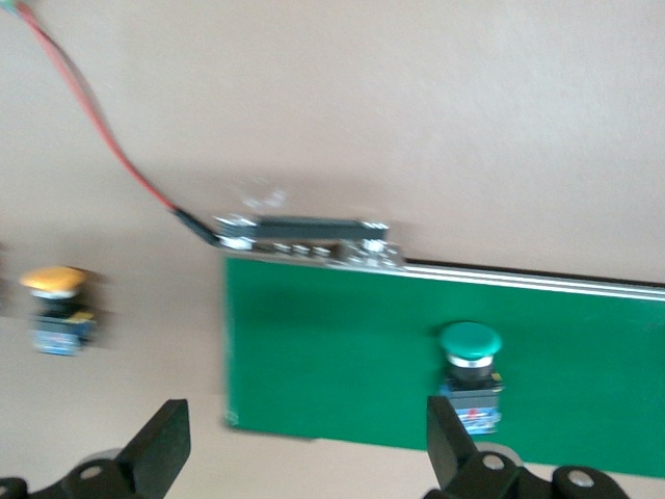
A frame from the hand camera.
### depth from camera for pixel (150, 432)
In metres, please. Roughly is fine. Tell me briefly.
Around 0.12 m.

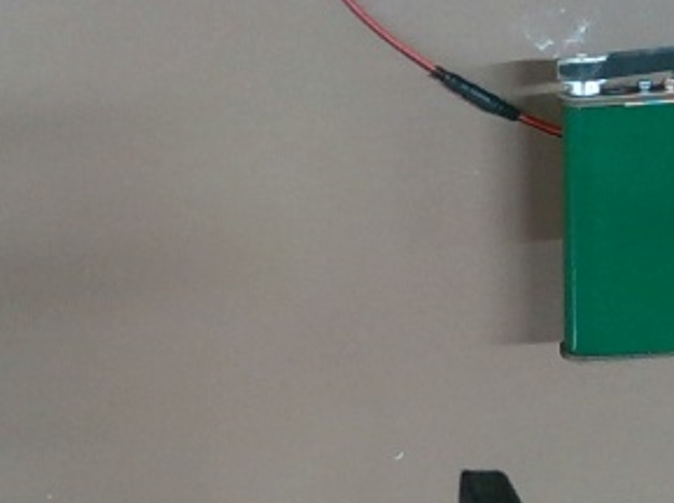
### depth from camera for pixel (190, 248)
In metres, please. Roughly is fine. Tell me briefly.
Around 0.59 m.

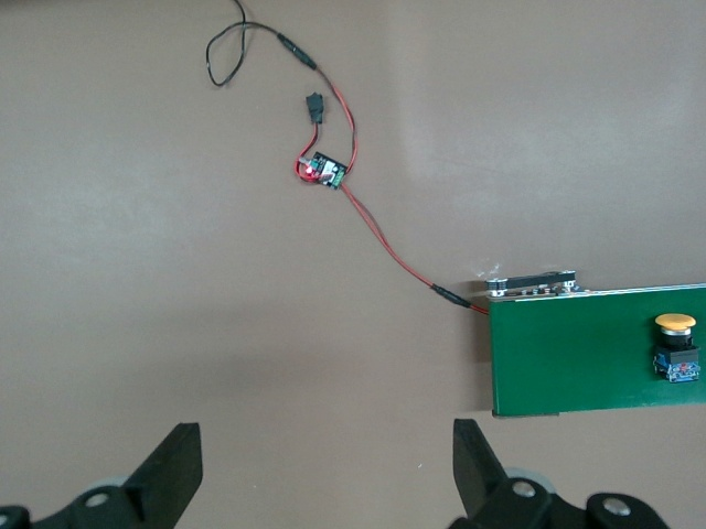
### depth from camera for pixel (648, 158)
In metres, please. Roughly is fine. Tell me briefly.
Around 0.57 m.

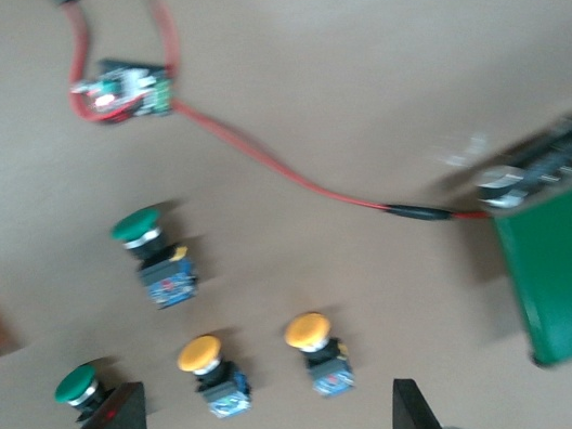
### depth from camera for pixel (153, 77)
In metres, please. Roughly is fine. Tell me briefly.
Around 0.31 m.

